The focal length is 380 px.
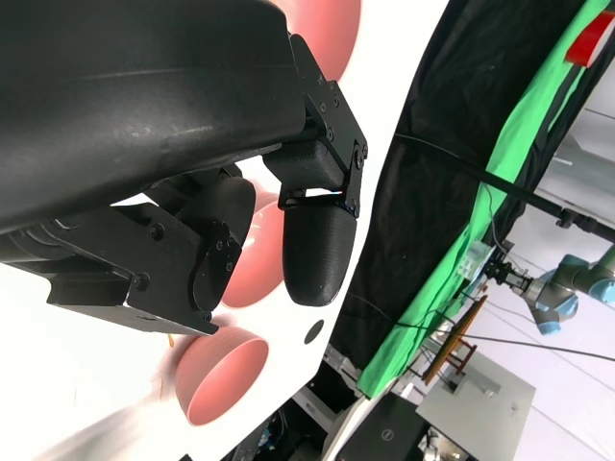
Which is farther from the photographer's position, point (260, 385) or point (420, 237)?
point (420, 237)

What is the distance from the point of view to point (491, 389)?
154.7cm

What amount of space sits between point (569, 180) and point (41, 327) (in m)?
1.84

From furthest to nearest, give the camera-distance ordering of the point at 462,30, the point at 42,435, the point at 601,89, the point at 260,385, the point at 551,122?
the point at 601,89 > the point at 551,122 > the point at 462,30 > the point at 260,385 > the point at 42,435

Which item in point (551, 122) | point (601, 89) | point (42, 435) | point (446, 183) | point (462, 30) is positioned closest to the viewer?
point (42, 435)

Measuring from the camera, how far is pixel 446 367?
1.61m

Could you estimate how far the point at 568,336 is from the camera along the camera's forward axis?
1.69m

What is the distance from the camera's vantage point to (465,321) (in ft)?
4.11

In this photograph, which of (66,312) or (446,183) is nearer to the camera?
(66,312)

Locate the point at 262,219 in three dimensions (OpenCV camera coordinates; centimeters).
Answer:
(-5.2, -1.2, 39.9)

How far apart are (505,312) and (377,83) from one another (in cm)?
168.1

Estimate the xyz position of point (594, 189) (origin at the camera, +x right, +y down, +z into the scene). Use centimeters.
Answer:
(114.4, -16.7, 153.3)

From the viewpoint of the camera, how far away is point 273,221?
1.326 feet

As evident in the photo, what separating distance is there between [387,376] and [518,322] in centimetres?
95.0

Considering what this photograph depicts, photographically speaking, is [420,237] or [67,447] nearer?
[67,447]

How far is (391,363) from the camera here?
1.14 meters

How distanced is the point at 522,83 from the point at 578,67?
180 millimetres

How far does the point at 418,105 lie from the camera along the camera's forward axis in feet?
2.83

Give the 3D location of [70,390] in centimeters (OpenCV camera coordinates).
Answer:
(-21.0, 13.9, 32.7)

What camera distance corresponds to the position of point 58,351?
0.30 meters

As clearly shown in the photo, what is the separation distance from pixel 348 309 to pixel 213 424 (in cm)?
62.5

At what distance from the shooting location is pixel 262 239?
0.40 meters

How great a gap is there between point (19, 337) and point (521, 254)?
1.90 metres
